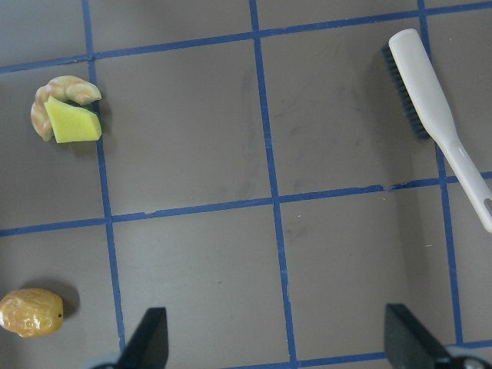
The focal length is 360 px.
sideways move needed to align with the white brush handle seen at (x=419, y=77)? Give it in centimeters. Count right as positive.
Answer: 20.4
How far in front of the end effector tip, along its axis, is the white brush handle seen at (x=419, y=77)? Give it in centimeters.
Answer: 31.4
